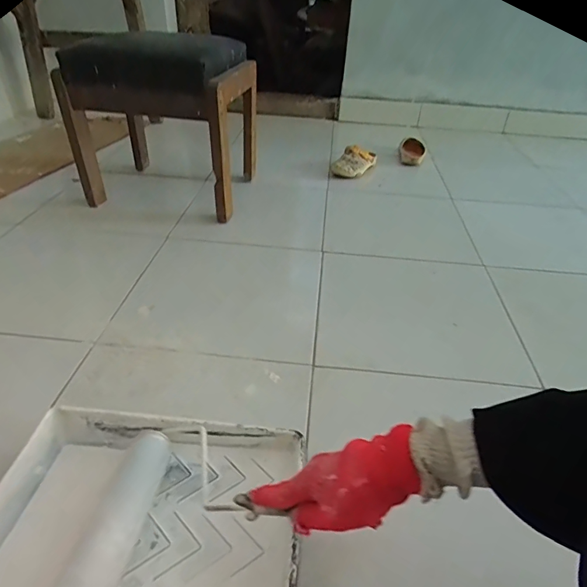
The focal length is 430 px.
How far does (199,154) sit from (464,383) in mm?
1292

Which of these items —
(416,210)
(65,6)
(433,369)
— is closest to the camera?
(433,369)

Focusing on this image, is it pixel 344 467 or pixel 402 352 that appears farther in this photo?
pixel 402 352

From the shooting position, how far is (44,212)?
116.5 centimetres

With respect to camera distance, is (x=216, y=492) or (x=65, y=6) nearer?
(x=216, y=492)

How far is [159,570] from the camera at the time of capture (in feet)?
1.537

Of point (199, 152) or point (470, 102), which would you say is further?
point (470, 102)

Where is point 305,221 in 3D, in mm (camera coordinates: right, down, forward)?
(39, -234, 1401)

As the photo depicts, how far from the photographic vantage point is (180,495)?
0.537 meters

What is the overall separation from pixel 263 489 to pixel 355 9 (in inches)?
75.52

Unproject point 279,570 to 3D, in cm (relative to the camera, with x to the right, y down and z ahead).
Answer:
(-1.5, 29.5, 45.9)

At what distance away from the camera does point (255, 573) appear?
461 mm

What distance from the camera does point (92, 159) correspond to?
1.164m

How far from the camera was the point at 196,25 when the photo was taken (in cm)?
208.6

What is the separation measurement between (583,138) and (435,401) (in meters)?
1.889

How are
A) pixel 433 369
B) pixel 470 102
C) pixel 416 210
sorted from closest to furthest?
1. pixel 433 369
2. pixel 416 210
3. pixel 470 102

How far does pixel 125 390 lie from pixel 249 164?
0.893 m

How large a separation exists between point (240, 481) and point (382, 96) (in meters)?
1.905

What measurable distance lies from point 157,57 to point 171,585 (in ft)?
3.295

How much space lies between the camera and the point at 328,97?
2.195 metres

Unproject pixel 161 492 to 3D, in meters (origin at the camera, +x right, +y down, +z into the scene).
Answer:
(-0.165, 0.249, 0.539)

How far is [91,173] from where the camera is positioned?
3.882 feet

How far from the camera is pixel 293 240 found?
1.430m
